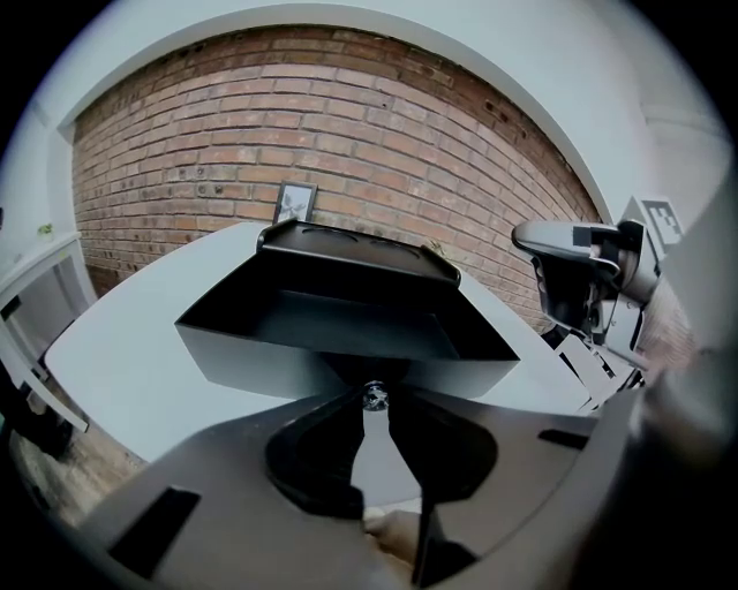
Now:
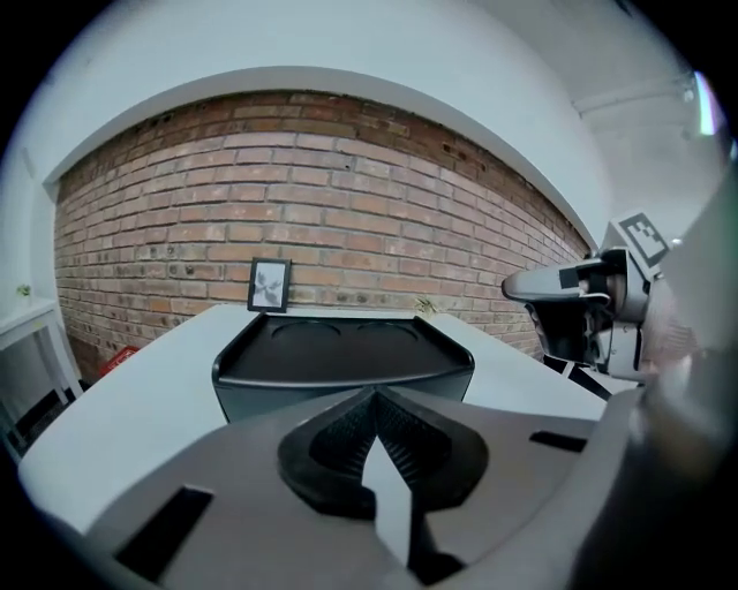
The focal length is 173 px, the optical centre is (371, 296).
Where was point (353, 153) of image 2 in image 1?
[392, 94]
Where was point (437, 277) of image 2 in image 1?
[454, 227]
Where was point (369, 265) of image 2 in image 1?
[390, 202]
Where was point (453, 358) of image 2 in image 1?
[445, 274]
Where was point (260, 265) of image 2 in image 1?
[287, 188]
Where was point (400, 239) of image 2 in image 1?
[425, 182]
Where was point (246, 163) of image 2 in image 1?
[283, 92]
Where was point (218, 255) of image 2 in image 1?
[248, 176]
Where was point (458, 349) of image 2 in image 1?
[450, 268]
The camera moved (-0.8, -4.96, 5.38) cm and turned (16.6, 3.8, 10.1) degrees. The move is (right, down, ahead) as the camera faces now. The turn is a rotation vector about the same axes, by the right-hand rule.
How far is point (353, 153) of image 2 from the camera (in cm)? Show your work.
In image 1: (392, 94)
Lens distortion: too large to triangulate
Depth ≈ 43.6 cm
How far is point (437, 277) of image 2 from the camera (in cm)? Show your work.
In image 1: (454, 227)
Lens distortion: too large to triangulate
Depth ≈ 59.9 cm
